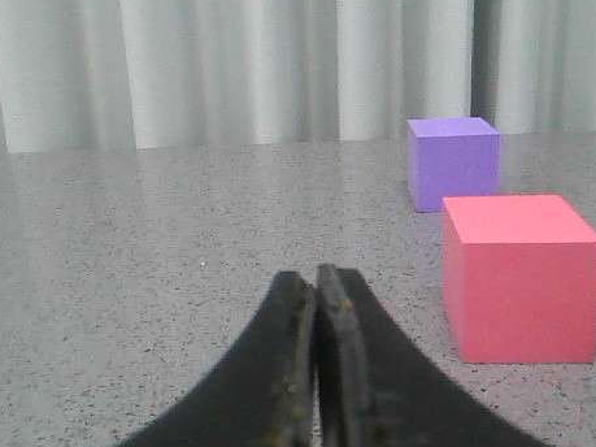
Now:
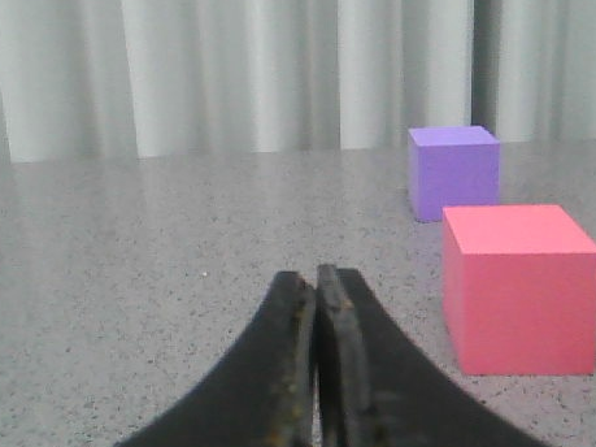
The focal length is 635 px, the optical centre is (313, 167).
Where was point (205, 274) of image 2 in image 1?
[203, 264]
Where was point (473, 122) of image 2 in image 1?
[472, 114]
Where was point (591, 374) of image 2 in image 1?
[591, 363]
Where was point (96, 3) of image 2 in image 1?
out of view
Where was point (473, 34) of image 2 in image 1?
[473, 25]
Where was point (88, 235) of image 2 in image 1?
[86, 226]
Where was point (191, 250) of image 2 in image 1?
[189, 240]
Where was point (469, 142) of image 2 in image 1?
[469, 133]
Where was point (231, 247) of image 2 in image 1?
[230, 237]
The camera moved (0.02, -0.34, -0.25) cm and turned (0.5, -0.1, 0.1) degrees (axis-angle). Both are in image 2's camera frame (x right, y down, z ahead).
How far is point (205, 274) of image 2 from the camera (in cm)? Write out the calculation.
Match in image 1: (203, 264)
Lens distortion: small
With the camera's turn undone = (203, 264) rotated by (-0.5, 0.1, -0.1) degrees = (204, 270)
Disparity in y = 270 − 274 = -4 px, too small to triangulate
Depth by eye ≈ 41.4 cm
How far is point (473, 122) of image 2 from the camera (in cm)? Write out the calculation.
Match in image 1: (472, 114)
Lens distortion: small
With the camera's turn undone = (472, 114) rotated by (-0.5, 0.1, -0.1) degrees = (473, 119)
Disparity in y = 119 − 122 = -3 px, too small to triangulate
Depth by eye ≈ 74.6 cm
